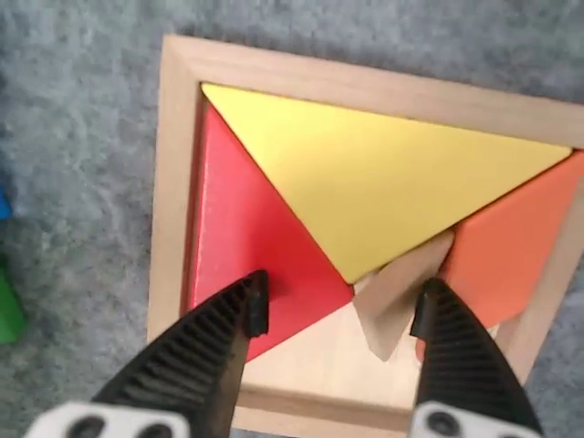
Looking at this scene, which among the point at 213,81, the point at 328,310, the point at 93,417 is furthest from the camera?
the point at 328,310

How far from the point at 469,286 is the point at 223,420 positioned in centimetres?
7.6

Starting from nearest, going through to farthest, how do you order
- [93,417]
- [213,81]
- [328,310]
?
[93,417], [213,81], [328,310]

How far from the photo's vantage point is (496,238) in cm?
11.3

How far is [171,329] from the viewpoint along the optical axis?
97 millimetres

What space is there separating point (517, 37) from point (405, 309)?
81mm

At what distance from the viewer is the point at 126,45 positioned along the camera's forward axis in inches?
4.55

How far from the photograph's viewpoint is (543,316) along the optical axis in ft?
0.41

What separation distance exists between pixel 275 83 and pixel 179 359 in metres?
0.07

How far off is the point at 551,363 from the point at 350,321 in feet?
0.24

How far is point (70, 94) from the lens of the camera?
0.396 feet

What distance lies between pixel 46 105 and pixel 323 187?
85 millimetres

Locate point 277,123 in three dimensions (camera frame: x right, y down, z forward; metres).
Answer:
(-0.006, -0.026, 0.112)

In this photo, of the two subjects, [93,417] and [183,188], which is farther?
[183,188]

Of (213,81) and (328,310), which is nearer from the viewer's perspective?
(213,81)

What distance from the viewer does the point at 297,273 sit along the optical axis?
128 millimetres

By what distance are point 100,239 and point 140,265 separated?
0.01 m

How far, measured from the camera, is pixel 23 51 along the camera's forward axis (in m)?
0.12

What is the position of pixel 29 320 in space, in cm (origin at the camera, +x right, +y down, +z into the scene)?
(-9.6, 3.6, 14.7)

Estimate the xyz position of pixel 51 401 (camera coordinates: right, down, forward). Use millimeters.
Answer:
(-96, 70, 158)

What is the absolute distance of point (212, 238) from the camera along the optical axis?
12.8cm

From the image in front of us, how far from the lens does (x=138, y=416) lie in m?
0.07

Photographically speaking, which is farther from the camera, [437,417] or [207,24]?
[207,24]
